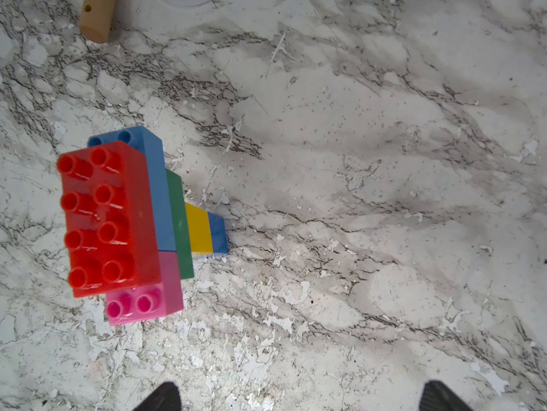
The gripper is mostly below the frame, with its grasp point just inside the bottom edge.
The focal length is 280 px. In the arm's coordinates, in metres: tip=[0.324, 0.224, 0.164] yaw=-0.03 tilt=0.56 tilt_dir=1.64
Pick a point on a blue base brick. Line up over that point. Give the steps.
Blue base brick: at (137, 137)
Spot straight below the gripper: (305, 320)
Offset right in the image: about -0.086 m
Offset up in the image: about 0.105 m
Image right, in the arm's axes = (cos(yaw), sin(yaw)) = (cos(-0.03), sin(-0.03)) = (1.000, -0.030)
Image up, in the arm's axes = (-sin(yaw), cos(yaw)) = (0.030, 1.000)
Move = offset right * image right + offset up * image up = -0.086 * (1.000, -0.030) + 0.105 * (0.030, 1.000) = (-0.083, 0.108) m
Target = tip + move = (0.324, 0.224) + (-0.083, 0.108) = (0.241, 0.332) m
Length of the move = sqrt((-0.083)^2 + 0.108^2) = 0.136 m
Lined up already (within 0.02 m)? 0.136 >= 0.02, so no
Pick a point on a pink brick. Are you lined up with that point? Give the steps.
Pink brick: at (148, 302)
Spot straight below the gripper: (305, 320)
Offset right in the image: about -0.078 m
Offset up in the image: about 0.026 m
Image right, in the arm's axes = (cos(yaw), sin(yaw)) = (cos(-0.03), sin(-0.03)) = (1.000, -0.030)
Image up, in the arm's axes = (-sin(yaw), cos(yaw)) = (0.030, 1.000)
Move = offset right * image right + offset up * image up = -0.078 * (1.000, -0.030) + 0.026 * (0.030, 1.000) = (-0.077, 0.028) m
Target = tip + move = (0.324, 0.224) + (-0.077, 0.028) = (0.247, 0.252) m
Length of the move = sqrt((-0.077)^2 + 0.028^2) = 0.082 m
Lined up (within 0.02 m)? 0.082 >= 0.02, so no
